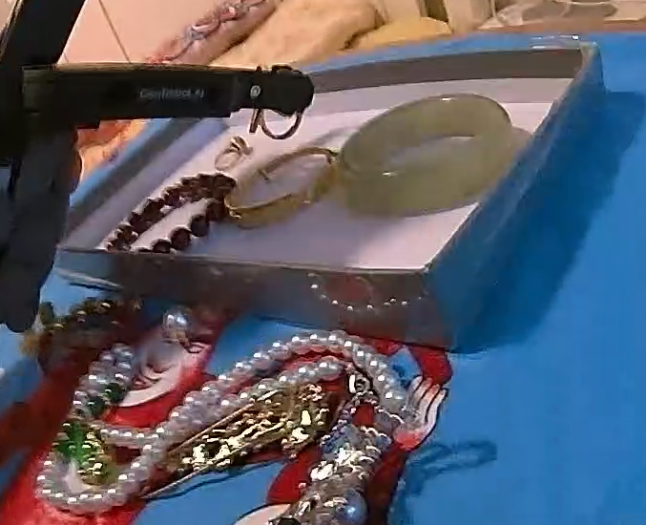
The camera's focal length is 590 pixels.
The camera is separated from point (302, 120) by 0.379 metres.
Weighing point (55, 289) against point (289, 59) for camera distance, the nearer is point (55, 289).
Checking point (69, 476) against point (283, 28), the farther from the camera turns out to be point (283, 28).
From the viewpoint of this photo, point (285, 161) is 0.325 metres away.
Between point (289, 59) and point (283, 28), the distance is 0.106 metres.
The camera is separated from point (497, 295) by 0.183 metres.
